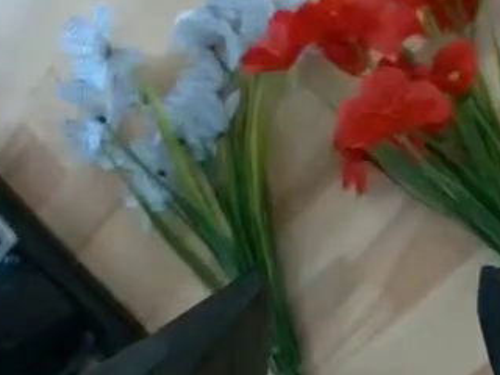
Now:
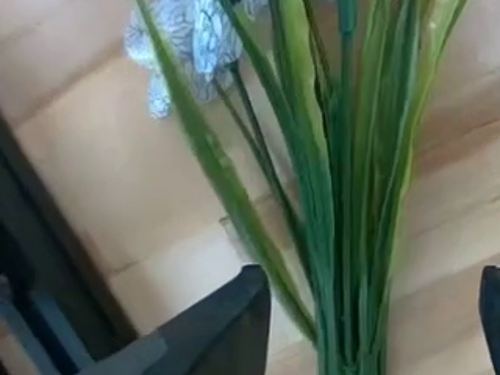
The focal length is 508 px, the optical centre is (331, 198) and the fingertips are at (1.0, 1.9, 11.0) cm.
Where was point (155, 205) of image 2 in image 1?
[164, 283]
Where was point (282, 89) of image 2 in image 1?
[198, 211]
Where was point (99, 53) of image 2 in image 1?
[110, 207]
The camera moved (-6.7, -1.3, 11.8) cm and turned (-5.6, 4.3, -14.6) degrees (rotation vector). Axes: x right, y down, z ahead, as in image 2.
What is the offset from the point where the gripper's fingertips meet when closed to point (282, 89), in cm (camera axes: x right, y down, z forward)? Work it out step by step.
Same point in image 1: (198, 211)
Lens distortion: small
With the camera's turn undone = (198, 211) rotated by (5.6, -4.3, 14.6) degrees = (163, 122)
Disparity in x = 163 − 282 = -119 px
Pixels from centre = 163 − 331 = -168 px
Depth = (focal length × move right − pixels from centre × move ahead) / disparity = (508 × (-6.7) − (-168) × 11.8) / (-119) = (-3403.6 − (-1982.4)) / (-119) = -1421.2 / (-119) = 11.9 cm
Right of the camera = (x − centre x) × depth / focal length = (282 − 331) × 11.9 / 508 = -1.1 cm
Down from the camera = (y − centre y) × depth / focal length = (89 − 198) × 11.9 / 508 = -2.6 cm
Offset = (right, down, depth) − fingertips = (-1.1, -2.6, 11.9) − (1.0, 1.9, 11.0) = (-2.1, -4.5, 0.9) cm
Between the fingers? no
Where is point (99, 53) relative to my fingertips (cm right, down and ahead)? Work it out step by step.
Same point in image 1: (110, 207)
Lens distortion: small
With the camera's turn undone = (110, 207) rotated by (5.6, -4.3, 14.6) degrees = (73, 94)
Disparity in y = 94 − 53 = 41 px
Pixels from centre = 94 − 198 = -104 px
Depth = (focal length × move down − pixels from centre × move ahead) / disparity = (508 × (-1.3) − (-104) × 11.8) / 41 = (-660.4 − (-1227.2)) / 41 = 566.8 / 41 = 13.8 cm
Right of the camera = (x − centre x) × depth / focal length = (99 − 331) × 13.8 / 508 = -6.3 cm
Down from the camera = (y − centre y) × depth / focal length = (53 − 198) × 13.8 / 508 = -3.9 cm
Offset = (right, down, depth) − fingertips = (-6.3, -3.9, 13.8) − (1.0, 1.9, 11.0) = (-7.3, -5.8, 2.8) cm
Between the fingers? no
